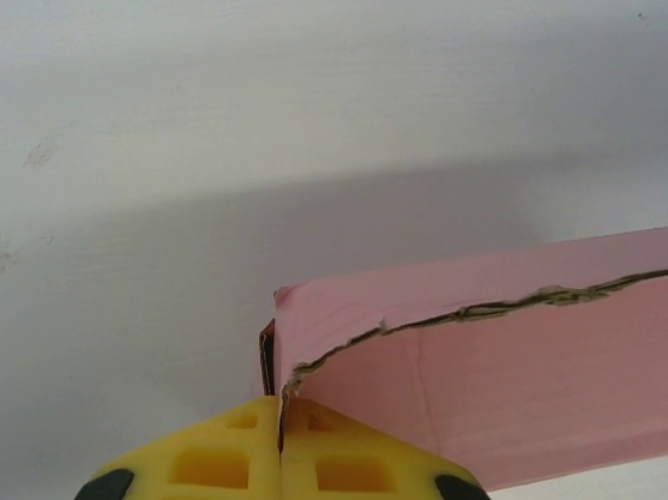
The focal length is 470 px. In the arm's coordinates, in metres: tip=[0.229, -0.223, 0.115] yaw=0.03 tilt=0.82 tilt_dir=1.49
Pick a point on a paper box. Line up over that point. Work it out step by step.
Paper box: pixel (543, 391)
Where the gripper would land: (260, 423)
Offset right in the image ≈ 0.111 m
Offset up in the image ≈ 0.012 m
Image right, in the arm's axes = (cos(yaw), sin(yaw)) = (cos(0.03), sin(0.03)) = (1.000, 0.030)
Image up, in the arm's axes = (-sin(yaw), cos(yaw)) = (-0.030, 1.000)
Move = offset right · image right + offset up · image up = 0.111 · (1.000, 0.030) + 0.012 · (-0.030, 1.000) = (0.111, 0.015) m
New position = tip + move = (0.229, -0.223) + (0.111, 0.015) = (0.340, -0.208) m
Distance to move = √(0.111² + 0.015²) = 0.112 m
Lined up before the move (within 0.02 m)? 0.112 ≥ 0.02, so no
